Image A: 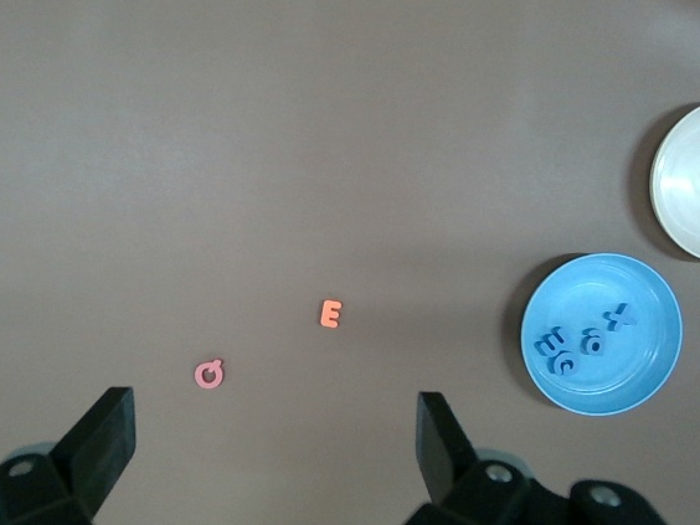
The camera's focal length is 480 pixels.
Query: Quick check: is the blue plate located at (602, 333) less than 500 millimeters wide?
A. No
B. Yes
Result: B.
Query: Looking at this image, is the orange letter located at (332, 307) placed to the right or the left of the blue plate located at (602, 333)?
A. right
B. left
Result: B.
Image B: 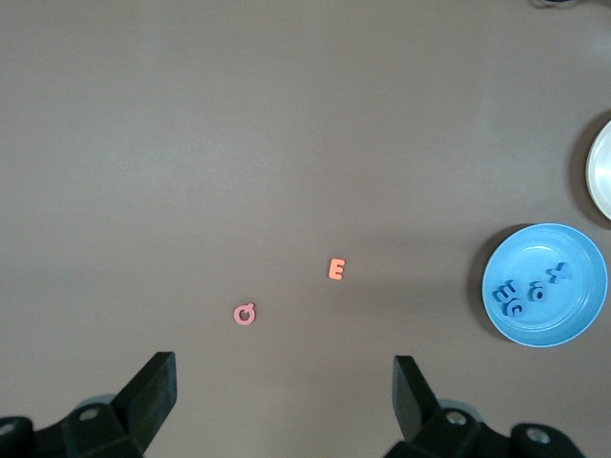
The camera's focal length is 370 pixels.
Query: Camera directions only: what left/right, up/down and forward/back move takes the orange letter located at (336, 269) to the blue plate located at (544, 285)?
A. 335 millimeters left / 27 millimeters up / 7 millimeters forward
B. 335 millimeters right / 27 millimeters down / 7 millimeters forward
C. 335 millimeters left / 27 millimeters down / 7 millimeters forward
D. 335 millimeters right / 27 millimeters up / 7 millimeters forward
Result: B.
